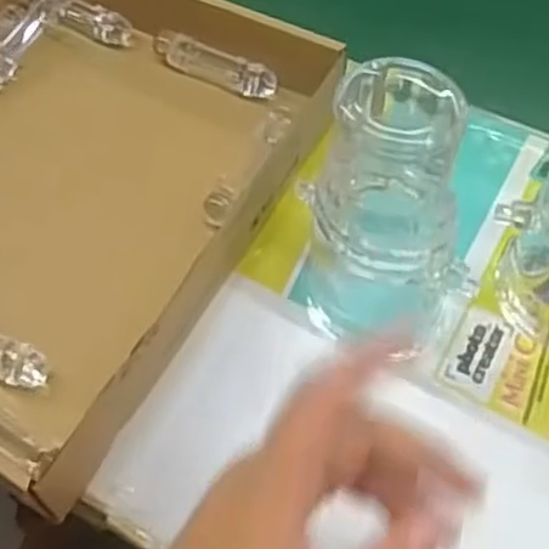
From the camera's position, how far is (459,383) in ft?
1.53

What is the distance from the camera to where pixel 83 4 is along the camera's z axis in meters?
0.59

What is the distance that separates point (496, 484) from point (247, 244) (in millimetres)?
180

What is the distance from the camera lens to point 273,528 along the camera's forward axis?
11.38 inches

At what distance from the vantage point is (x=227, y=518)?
0.29 m

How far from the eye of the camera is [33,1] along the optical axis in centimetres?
59.0

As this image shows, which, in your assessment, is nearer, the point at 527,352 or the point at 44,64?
the point at 527,352

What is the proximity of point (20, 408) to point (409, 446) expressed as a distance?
9.28 inches

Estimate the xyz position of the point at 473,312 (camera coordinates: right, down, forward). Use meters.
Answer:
(0.110, 0.019, 0.487)

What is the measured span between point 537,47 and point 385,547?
0.52 meters

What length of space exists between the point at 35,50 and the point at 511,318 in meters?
0.37

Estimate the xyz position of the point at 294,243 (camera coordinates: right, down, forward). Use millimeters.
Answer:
(11, -20, 500)

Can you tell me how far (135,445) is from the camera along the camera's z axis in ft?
1.52

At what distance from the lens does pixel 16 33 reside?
1.906 feet

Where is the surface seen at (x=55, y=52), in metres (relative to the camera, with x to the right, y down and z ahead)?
(-0.162, -0.163, 0.585)

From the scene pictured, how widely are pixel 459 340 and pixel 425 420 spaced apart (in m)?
0.05

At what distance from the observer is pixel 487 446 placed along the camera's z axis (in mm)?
450

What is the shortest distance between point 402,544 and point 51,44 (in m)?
0.44

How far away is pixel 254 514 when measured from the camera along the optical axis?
28.9cm
